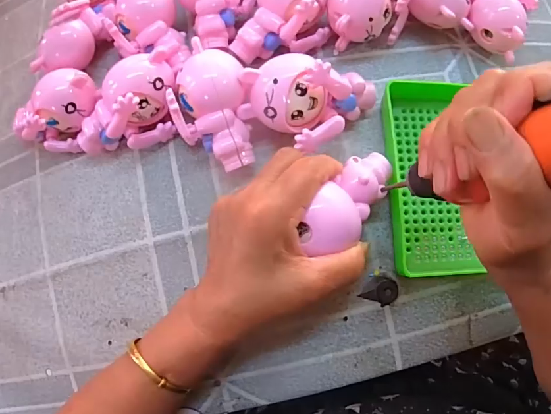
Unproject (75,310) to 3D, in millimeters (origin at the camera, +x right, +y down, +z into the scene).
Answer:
(-171, 81, 305)

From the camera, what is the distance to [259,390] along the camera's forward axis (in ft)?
0.93

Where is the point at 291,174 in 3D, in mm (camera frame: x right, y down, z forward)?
(10, -19, 242)

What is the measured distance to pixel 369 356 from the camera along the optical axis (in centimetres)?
28.2

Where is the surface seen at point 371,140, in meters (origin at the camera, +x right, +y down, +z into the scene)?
(0.074, -0.053, 0.311)

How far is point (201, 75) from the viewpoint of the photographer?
0.28m

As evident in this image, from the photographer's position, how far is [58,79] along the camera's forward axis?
0.28m

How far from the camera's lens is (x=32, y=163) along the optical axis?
1.077ft

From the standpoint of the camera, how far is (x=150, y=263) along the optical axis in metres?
0.31

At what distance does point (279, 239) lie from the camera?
229mm

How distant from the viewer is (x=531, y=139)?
0.423ft

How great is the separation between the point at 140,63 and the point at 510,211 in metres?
0.26

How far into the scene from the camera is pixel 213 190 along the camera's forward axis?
0.31m
